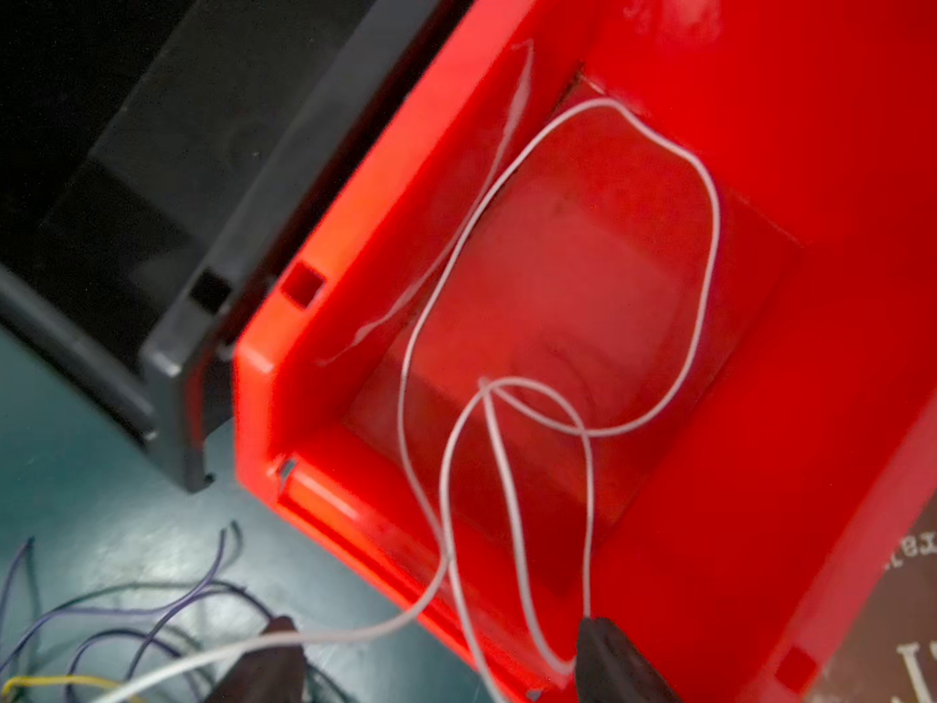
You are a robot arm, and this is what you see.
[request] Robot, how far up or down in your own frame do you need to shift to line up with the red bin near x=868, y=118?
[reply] 9.5cm up relative to the gripper axis.
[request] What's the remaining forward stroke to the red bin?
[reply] Still 7.7cm.
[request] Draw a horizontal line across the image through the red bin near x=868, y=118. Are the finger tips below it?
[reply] Yes.
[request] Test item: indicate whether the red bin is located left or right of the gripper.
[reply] Going by the photo, right.
